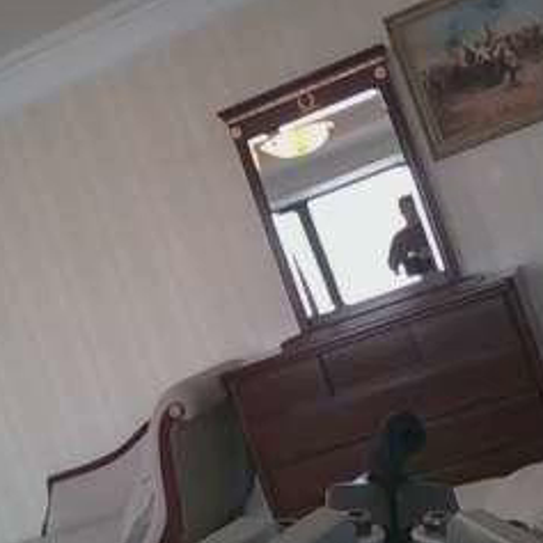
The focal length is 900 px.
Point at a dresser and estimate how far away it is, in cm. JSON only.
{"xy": [452, 356], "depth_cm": 319.1}
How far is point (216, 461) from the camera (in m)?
3.50
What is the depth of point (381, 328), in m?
3.25
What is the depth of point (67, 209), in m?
4.02
